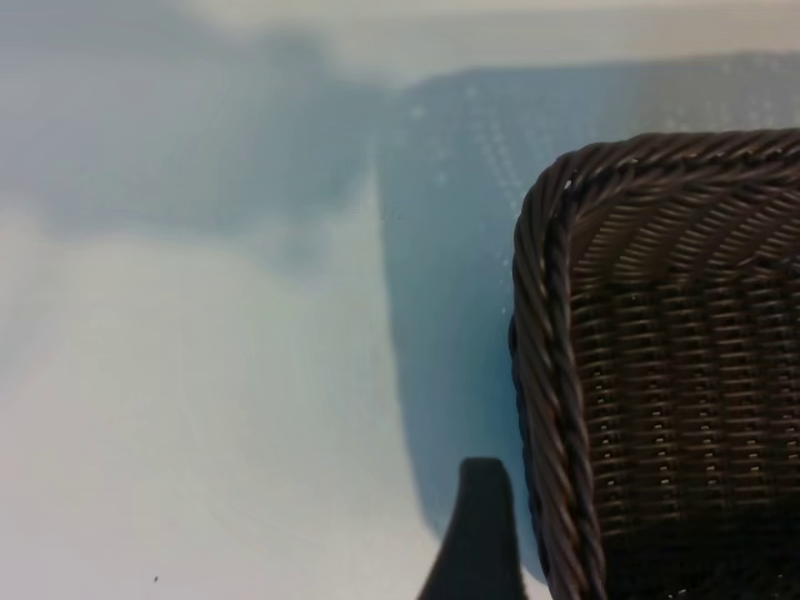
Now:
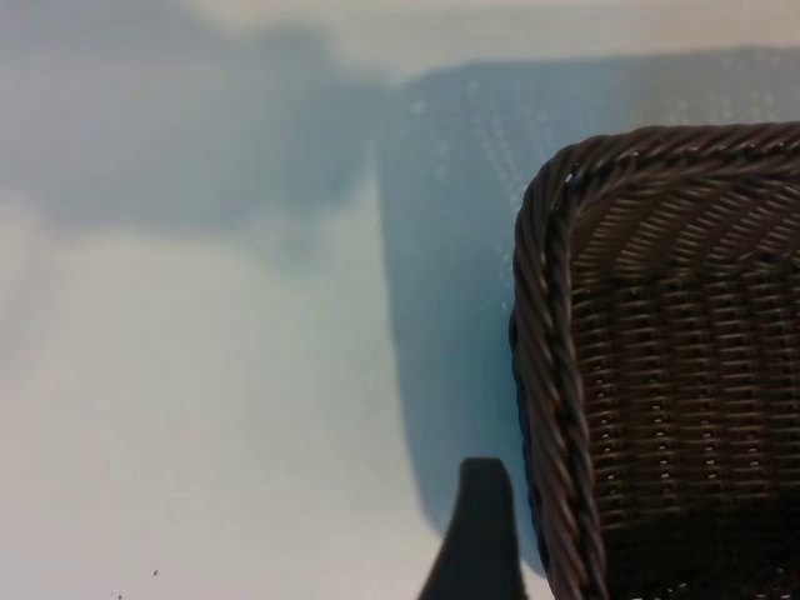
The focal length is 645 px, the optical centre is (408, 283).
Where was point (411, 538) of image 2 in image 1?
[411, 544]
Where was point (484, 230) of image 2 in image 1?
[483, 236]
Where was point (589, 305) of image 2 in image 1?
[588, 311]
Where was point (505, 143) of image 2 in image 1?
[505, 149]
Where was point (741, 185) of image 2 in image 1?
[740, 191]
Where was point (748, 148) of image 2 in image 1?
[746, 154]
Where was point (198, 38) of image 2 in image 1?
[198, 45]
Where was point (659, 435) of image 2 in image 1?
[659, 441]
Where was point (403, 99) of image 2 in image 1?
[402, 105]
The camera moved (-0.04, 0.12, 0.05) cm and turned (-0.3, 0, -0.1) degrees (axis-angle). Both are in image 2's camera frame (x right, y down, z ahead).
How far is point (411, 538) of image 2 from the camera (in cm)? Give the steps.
Same point in image 1: (411, 544)
Lens distortion: small
Without the rotation = (411, 544) rotated by (0.3, 0, 0.1) degrees = (411, 540)
Shift in y = 540 - 538 = 2 px, too small to triangulate
Depth by eye ≈ 31.8 cm
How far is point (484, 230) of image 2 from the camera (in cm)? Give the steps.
Same point in image 1: (483, 236)
Lens distortion: small
Without the rotation = (483, 236) rotated by (0.3, 0, 0.1) degrees = (483, 233)
Shift in y = 233 - 230 = 3 px, too small to triangulate
Depth by eye ≈ 34.8 cm
